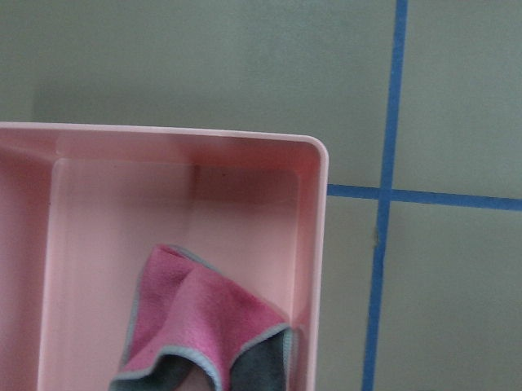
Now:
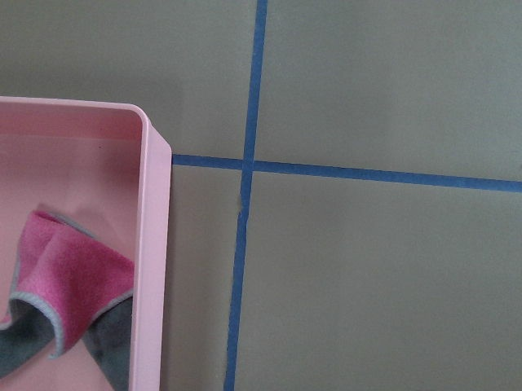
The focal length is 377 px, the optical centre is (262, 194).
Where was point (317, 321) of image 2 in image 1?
[462, 367]
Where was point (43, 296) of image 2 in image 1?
[204, 352]
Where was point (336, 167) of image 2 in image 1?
[483, 197]
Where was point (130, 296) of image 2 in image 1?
[264, 339]
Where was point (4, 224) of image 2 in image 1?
[120, 258]
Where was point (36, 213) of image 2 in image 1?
[160, 248]
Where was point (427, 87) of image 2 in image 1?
out of view
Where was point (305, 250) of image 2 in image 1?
[449, 289]
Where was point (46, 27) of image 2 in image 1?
[163, 43]
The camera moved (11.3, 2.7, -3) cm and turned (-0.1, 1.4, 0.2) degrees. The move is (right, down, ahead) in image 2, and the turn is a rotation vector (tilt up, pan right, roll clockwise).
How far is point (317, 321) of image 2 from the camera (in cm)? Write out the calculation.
Same point in image 1: (462, 367)
Lens distortion: small
Corrected for the turn = (462, 367) rotated by (0.1, -1.4, -0.2) degrees = (451, 363)
Shift in x = 451 − 317 = 134 px
Pixels from centre = 451 − 262 = 189 px
Depth = (focal length × move right − pixels from centre × move ahead) / shift = (377 × 11.3 − 189 × (-3)) / 134 = (4260.1 − (-567)) / 134 = 4827.1 / 134 = 36.0 cm
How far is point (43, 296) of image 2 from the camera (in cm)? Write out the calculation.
Same point in image 1: (204, 352)
Lens distortion: small
Corrected for the turn = (204, 352) rotated by (0.1, -1.4, -0.2) degrees = (195, 352)
Shift in x = 195 − 43 = 152 px
Pixels from centre = 195 − 262 = -67 px
Depth = (focal length × move right − pixels from centre × move ahead) / shift = (377 × 11.3 − (-67) × (-3)) / 152 = (4260.1 − 201) / 152 = 4059.1 / 152 = 26.7 cm
